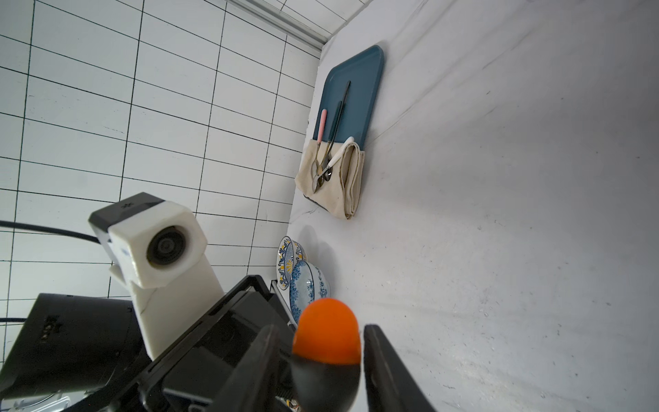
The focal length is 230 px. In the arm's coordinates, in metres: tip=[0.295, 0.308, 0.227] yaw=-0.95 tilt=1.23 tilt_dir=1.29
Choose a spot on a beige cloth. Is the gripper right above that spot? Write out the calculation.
Beige cloth: pixel (337, 195)
Where the gripper would land: (541, 322)
Error right in the image ≈ -0.267 m
Error up in the image ≈ 0.204 m
Image right, in the arm's axes = (cos(yaw), sin(yaw)) = (cos(-0.95), sin(-0.95)) = (0.582, -0.813)
Image up, in the arm's axes = (-sin(yaw), cos(yaw)) = (0.813, 0.582)
Move = error right · image right + error up · image up = -0.267 · (0.582, -0.813) + 0.204 · (0.813, 0.582) = (0.010, 0.336) m
New position = tip + move = (0.295, 0.308) + (0.010, 0.336) = (0.305, 0.644) m
Length of the move = √(0.010² + 0.336²) = 0.336 m
Lined up (within 0.02 m)? 0.336 ≥ 0.02, so no
